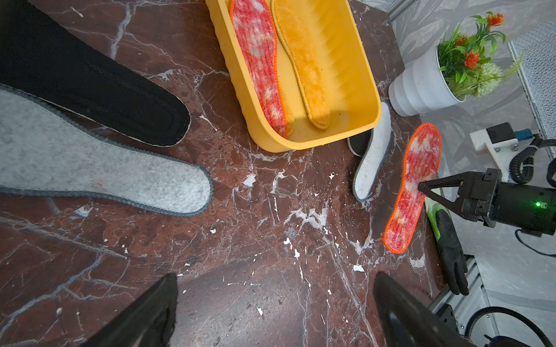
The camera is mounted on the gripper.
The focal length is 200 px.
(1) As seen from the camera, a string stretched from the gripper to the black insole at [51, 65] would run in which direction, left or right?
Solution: left
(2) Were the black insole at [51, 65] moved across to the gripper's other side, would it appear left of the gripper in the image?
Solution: no
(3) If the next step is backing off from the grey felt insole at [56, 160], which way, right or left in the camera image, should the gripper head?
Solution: right
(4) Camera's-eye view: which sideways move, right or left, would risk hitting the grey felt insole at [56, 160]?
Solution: left
